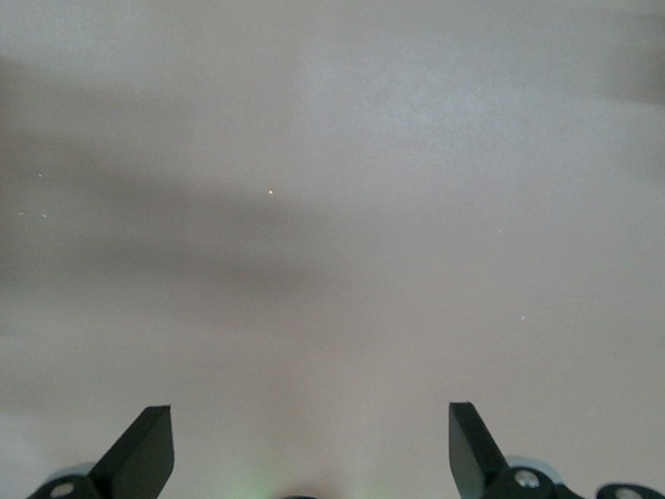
Question: Guess how far point (231, 173) is from the lens. Use inches. Digits only.
Answer: 24.6

Question: Guess how far point (255, 118) is from the lens. Use inches. Digits only.
Answer: 23.9

Question: Guess how far point (284, 137) is from the lens. Use inches. Digits only.
Answer: 24.0

Question: Guess how far point (512, 370) is from the lens. Use inches. Digits only.
Answer: 26.2

Question: Guess how far point (653, 61) is from the lens. Use inches. Digits only.
Answer: 22.1

